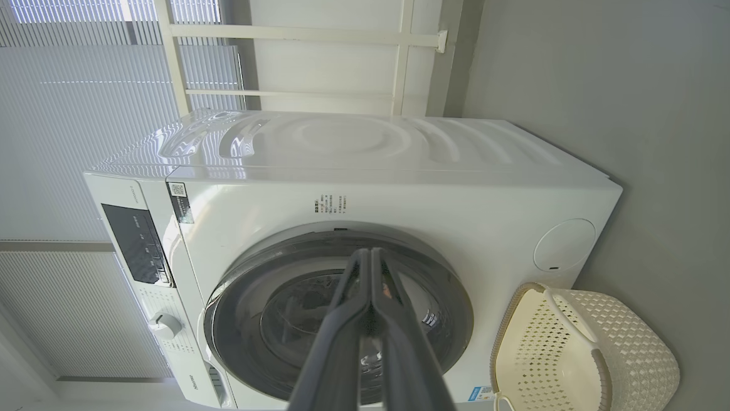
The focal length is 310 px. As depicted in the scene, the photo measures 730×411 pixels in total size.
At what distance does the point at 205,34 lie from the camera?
2.996 feet

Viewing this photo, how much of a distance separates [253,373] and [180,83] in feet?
2.95

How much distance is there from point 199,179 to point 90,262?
1454mm

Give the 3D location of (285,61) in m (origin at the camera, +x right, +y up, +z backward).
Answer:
(-0.265, 0.482, -1.015)

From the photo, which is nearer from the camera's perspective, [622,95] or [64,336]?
[622,95]

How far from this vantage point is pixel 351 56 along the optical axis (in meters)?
1.01

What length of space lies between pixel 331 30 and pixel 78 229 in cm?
136.0

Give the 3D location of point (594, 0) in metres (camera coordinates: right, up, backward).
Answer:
(0.377, 0.336, -0.487)

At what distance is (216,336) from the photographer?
0.47 metres

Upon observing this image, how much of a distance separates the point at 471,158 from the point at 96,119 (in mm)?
1307

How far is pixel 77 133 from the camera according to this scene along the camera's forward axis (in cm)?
108.9

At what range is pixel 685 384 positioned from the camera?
34.5cm

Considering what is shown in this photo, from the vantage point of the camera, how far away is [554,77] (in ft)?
1.95

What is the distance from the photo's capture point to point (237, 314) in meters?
0.47

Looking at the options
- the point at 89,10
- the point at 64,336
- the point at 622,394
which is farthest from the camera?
the point at 64,336

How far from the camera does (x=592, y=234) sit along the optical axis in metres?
0.46

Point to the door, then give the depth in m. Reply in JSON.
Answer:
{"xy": [448, 285], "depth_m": 0.437}

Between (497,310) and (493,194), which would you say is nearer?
(493,194)
